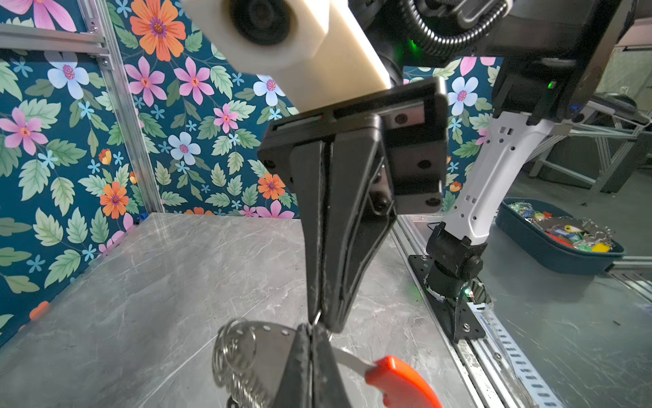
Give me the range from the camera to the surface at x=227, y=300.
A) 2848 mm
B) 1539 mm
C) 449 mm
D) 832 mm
C
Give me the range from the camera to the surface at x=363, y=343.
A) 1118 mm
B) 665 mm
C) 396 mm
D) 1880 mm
C
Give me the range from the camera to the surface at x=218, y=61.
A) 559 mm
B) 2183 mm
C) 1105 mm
A
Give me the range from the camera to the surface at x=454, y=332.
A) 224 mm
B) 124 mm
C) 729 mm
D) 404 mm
D
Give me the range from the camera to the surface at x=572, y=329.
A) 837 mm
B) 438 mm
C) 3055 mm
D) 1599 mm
B
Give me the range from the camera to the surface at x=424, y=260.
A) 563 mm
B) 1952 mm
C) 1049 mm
A
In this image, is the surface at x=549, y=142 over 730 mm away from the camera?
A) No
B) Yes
A
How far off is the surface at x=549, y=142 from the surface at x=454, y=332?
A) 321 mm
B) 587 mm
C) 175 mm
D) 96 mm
A
